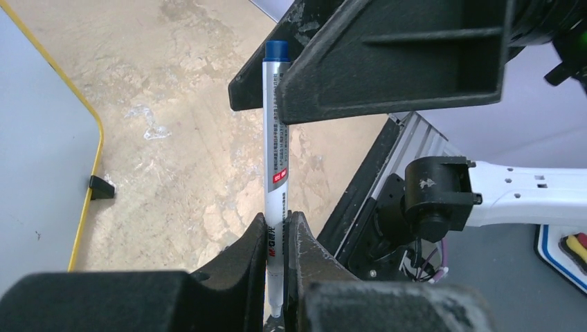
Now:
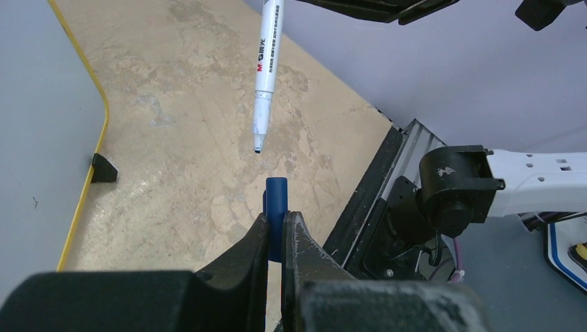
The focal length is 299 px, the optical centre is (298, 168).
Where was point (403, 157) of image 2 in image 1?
[397, 152]
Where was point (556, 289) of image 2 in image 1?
[541, 280]
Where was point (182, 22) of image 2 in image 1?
[174, 22]
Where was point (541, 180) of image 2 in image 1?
[517, 196]
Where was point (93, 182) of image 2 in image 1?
[92, 201]
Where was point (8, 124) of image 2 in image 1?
[6, 173]
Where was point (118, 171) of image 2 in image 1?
[115, 187]
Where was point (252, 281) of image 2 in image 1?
on the gripper
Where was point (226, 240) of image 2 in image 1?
[218, 248]
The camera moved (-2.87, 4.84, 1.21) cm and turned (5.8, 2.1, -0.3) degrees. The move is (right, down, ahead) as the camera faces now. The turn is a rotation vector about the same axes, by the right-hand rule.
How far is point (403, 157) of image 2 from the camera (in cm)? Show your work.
Match in image 1: (397, 152)
Lens distortion: small
Without the rotation = (397, 152) rotated by (-5.8, -2.1, 0.3) degrees = (385, 183)
Parallax in y = 183 − 157 = 26 px
Pixels from centre = 183 − 168 = 15 px
Depth = (focal length × move down − pixels from centre × move ahead) ÷ parallax = (299 × 4.84 − 15 × 1.21) ÷ 26 = (1447.16 − 18.15) ÷ 26 = 1429.01 ÷ 26 = 55.0 cm
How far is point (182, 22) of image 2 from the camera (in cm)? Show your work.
Match in image 1: (174, 22)
Lens distortion: small
Without the rotation = (174, 22) rotated by (-5.8, -2.1, 0.3) degrees = (167, 55)
Parallax in y = 55 − 22 = 33 px
Pixels from centre = 55 − 168 = -113 px
Depth = (focal length × move down − pixels from centre × move ahead) ÷ parallax = (299 × 4.84 − (-113) × 1.21) ÷ 33 = (1447.16 − (-136.73)) ÷ 33 = 1583.89 ÷ 33 = 48.0 cm
